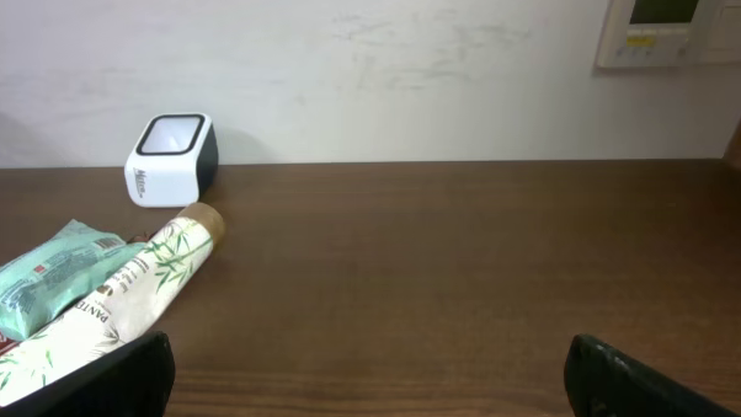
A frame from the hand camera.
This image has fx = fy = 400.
From the wrist camera, does the teal packet at (27, 290) show up left or right of the gripper? left
Ignoring left-right and up-down, how far ahead of the fingers along the tool axis is the teal packet at (27, 290)? [inches] 6.3
